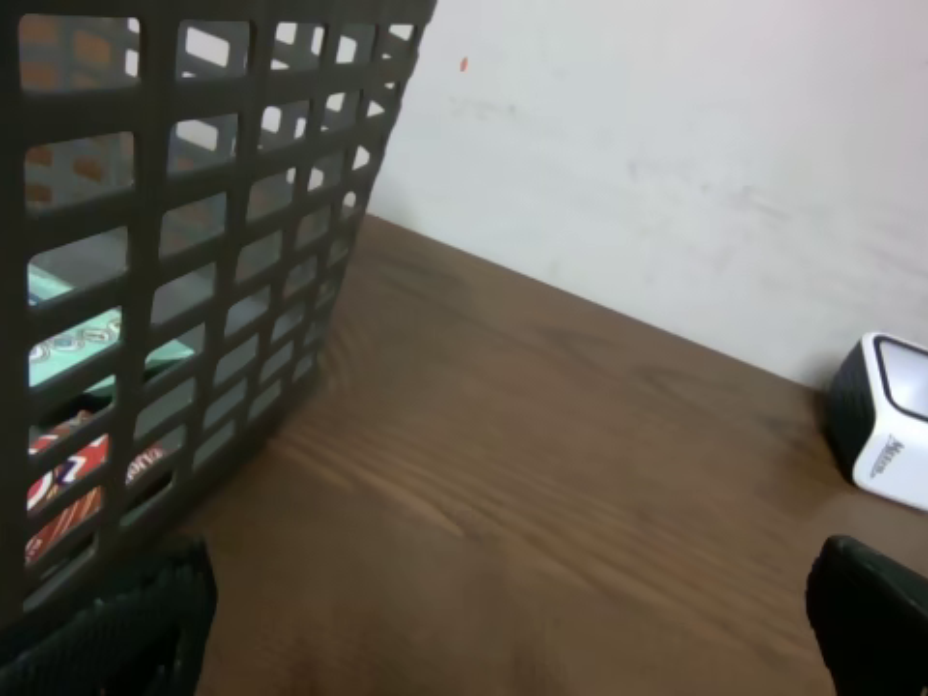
### how far from the basket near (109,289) are the gripper tips right now
No need to be exact.
12 cm

